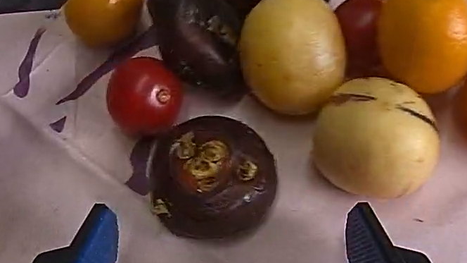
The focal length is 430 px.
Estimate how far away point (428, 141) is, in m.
0.119
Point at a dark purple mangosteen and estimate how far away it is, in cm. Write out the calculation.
Position in the image: (214, 178)
Endpoints: (147, 178), (277, 178)
Apparent size = 277 - 147 = 130 px
Actual size ≈ 4.1 cm
Depth = focal length * actual size / apparent size = 430 * 4.1 / 130 = 13.6 cm
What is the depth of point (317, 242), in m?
0.130
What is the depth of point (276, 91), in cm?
14.1
